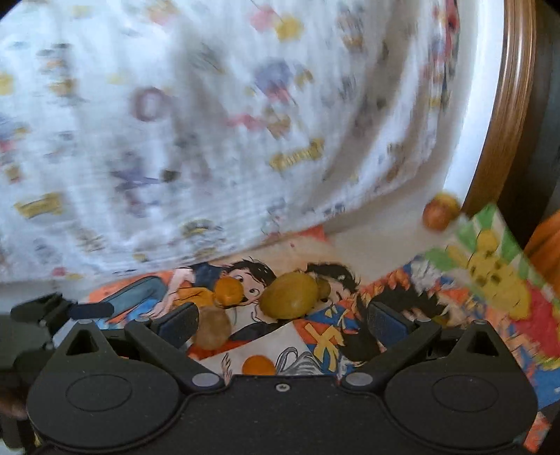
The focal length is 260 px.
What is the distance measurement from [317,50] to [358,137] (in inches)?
5.69

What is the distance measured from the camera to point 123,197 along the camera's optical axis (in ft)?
0.774

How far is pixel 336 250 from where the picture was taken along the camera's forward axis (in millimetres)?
415

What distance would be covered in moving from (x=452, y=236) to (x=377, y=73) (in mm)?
357

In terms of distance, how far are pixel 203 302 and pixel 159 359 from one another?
272mm

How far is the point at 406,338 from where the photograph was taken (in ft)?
0.241

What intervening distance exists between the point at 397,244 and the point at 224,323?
328mm

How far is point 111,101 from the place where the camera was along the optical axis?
0.175 m

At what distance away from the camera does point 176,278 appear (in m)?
0.343

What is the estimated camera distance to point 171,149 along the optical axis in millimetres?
228

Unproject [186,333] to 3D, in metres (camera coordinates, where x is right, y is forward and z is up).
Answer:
(-0.043, 0.108, -0.042)

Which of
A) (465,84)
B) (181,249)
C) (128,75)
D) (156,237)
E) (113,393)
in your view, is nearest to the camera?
(113,393)

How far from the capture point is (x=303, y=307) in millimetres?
295

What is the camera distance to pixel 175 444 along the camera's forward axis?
0.114 ft

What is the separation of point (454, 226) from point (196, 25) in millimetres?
572

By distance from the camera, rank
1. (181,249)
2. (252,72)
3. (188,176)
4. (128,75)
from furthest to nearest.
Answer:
1. (181,249)
2. (188,176)
3. (252,72)
4. (128,75)

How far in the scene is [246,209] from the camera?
1.013ft

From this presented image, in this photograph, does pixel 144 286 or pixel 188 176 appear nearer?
pixel 188 176

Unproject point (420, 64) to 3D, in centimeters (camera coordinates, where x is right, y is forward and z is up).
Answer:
(20.3, 27.9, 25.8)

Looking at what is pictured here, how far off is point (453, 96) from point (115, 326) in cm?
68.0

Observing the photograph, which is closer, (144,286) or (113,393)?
(113,393)

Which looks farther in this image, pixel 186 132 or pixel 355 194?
pixel 355 194

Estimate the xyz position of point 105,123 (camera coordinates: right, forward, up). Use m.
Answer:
(-0.164, 0.185, 0.110)
